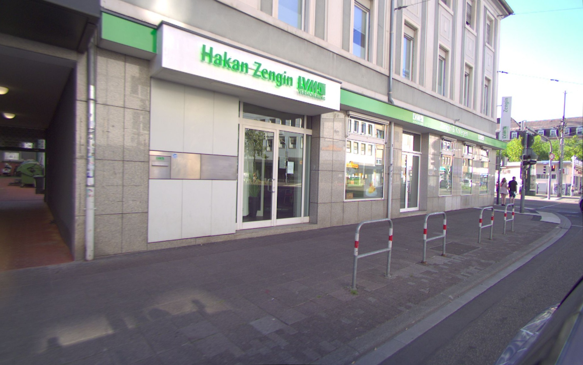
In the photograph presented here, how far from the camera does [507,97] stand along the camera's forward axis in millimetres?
17832

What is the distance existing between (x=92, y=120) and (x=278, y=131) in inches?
190

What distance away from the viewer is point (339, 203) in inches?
344

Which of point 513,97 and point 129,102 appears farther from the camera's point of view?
point 513,97

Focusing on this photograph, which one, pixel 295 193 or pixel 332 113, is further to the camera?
pixel 295 193

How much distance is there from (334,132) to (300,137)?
1035mm

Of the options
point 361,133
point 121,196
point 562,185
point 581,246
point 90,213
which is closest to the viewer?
point 90,213

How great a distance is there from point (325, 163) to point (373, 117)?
253 cm

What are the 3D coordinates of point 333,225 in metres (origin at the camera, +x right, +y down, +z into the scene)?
(1.28, 1.25, 8.45)

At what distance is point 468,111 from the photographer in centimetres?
1494

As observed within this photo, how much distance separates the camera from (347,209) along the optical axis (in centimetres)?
898

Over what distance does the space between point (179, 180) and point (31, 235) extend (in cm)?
340

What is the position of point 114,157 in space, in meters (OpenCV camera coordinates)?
(-2.91, -0.35, 5.05)

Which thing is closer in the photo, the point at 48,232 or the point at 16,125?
the point at 48,232

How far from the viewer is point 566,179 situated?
3157 centimetres

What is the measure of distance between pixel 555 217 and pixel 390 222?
794cm

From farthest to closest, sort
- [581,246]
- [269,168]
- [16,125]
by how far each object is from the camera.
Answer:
1. [269,168]
2. [16,125]
3. [581,246]

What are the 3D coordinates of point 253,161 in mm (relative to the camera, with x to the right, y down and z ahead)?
(-1057, -541, 9452)

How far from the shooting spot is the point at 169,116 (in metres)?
5.60

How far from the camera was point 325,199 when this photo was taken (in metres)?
8.33

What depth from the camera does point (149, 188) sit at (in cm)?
543

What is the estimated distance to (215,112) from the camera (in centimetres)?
617

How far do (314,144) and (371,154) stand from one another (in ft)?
10.6
